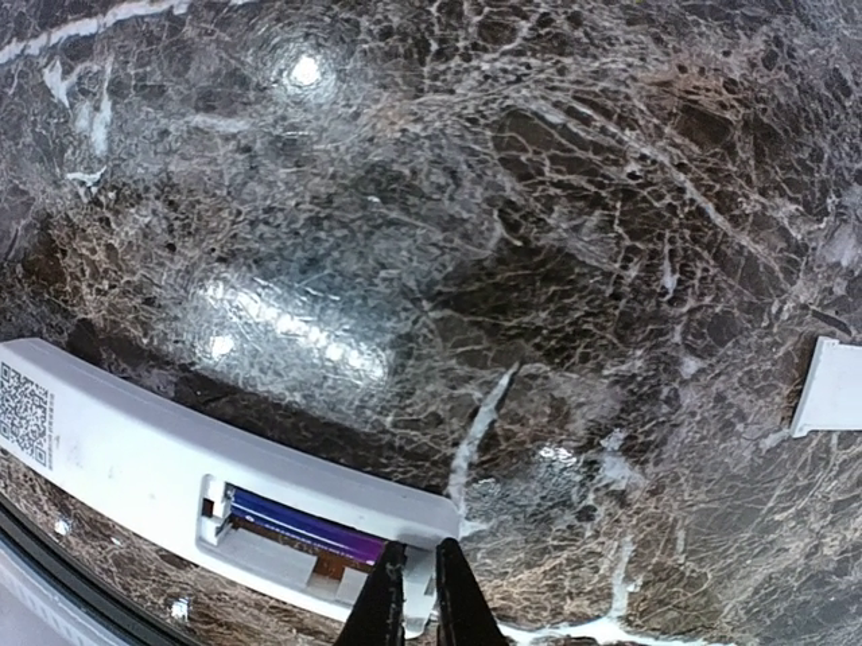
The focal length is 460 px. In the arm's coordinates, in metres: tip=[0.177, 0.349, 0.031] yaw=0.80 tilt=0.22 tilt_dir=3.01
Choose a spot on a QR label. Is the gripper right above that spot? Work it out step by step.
QR label: pixel (24, 403)
Going straight down, the gripper lands at: (420, 555)
Error right in the image ≈ -0.116 m
Error up in the image ≈ 0.026 m
Image right, in the arm's axes = (cos(yaw), sin(yaw)) = (cos(0.80), sin(0.80)) = (0.697, 0.717)
Image up, in the arm's axes = (-sin(yaw), cos(yaw)) = (-0.717, 0.697)
Move = error right × image right + error up × image up = -0.116 × (0.697, 0.717) + 0.026 × (-0.717, 0.697) = (-0.099, -0.065) m
Goal = tip + move = (0.177, 0.349) + (-0.099, -0.065) = (0.078, 0.284) m
Length of the move = √((-0.099)² + (-0.065)²) = 0.118 m
Lined up (within 0.02 m)? 0.118 ≥ 0.02, so no
